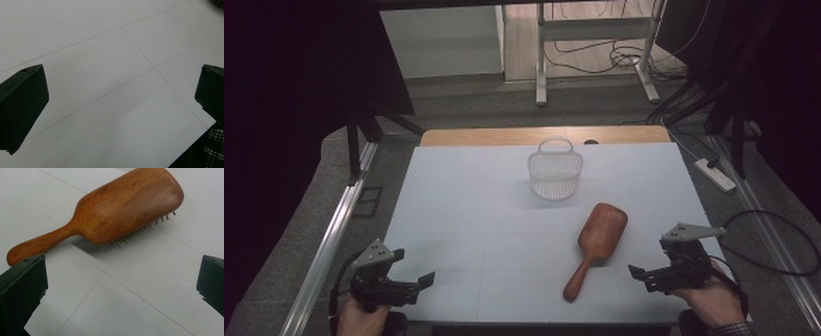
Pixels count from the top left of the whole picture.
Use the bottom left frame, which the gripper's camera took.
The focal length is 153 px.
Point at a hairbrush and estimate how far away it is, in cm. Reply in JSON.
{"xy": [113, 217], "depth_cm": 17.6}
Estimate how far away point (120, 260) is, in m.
0.201
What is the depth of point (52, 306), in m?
0.184
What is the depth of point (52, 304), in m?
0.185
